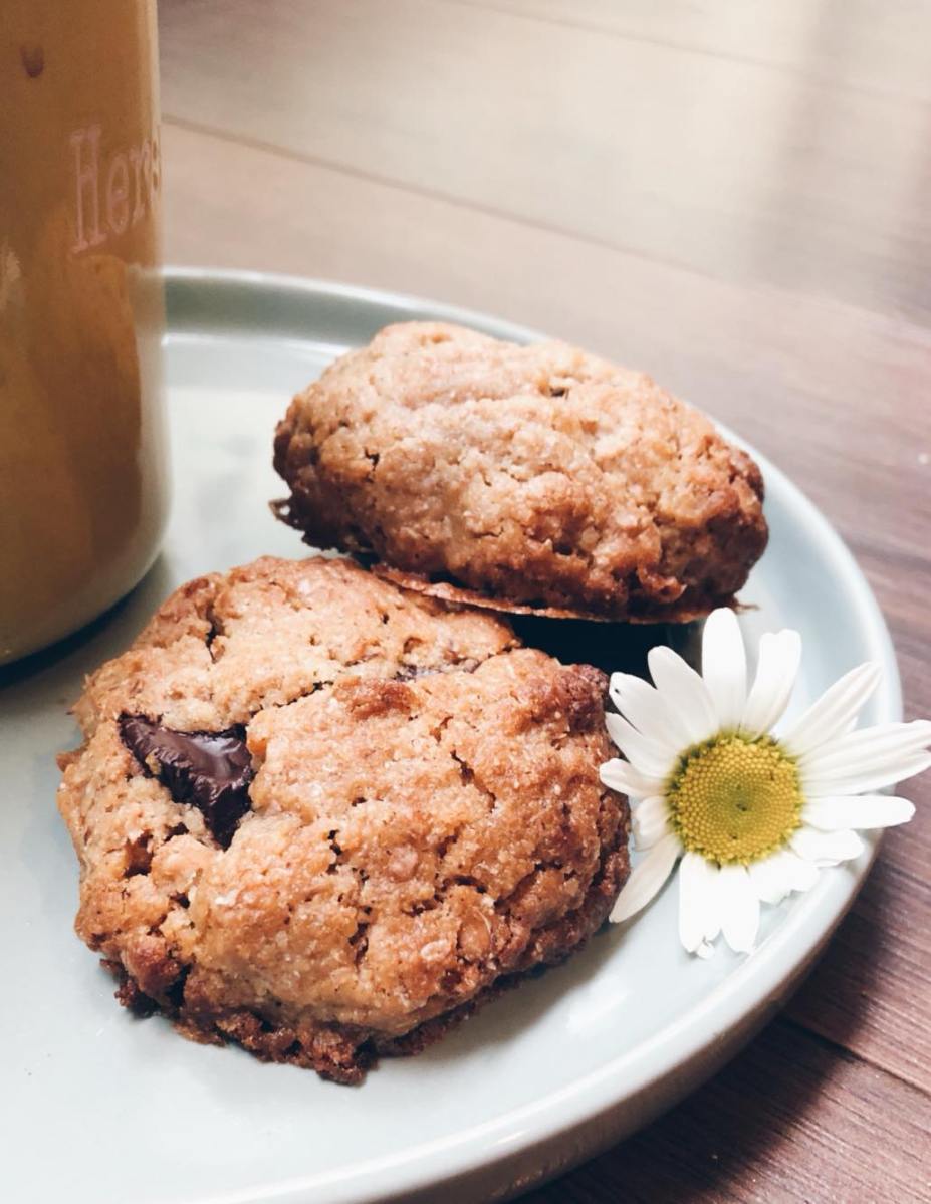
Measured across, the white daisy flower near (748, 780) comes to 4.7 centimeters.
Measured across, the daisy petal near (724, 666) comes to 0.6 centimeters.
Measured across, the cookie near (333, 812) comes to 6.8 centimeters.
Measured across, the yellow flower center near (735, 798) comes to 1.7 centimeters.
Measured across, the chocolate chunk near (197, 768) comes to 1.1 centimeters.
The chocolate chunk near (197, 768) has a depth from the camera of 22.6 centimeters.
